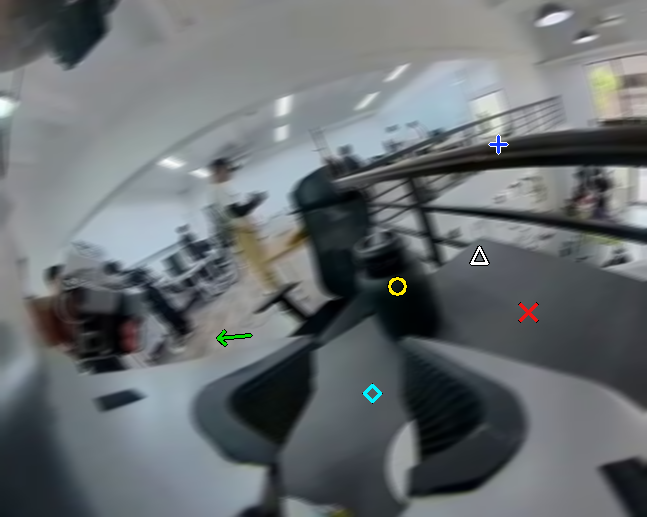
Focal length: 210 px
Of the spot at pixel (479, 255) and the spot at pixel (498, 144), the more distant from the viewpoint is the spot at pixel (479, 255).
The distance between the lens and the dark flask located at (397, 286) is 12.7 inches.
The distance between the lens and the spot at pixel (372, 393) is 12.8 inches.
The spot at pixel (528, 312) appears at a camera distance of 10.1 inches.
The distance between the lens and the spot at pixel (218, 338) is 115.0 inches.
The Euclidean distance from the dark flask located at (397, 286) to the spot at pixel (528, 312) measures 10.0 inches.
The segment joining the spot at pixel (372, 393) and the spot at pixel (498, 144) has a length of 22.5 inches.
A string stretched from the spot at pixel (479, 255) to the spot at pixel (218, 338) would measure 133.6 inches.
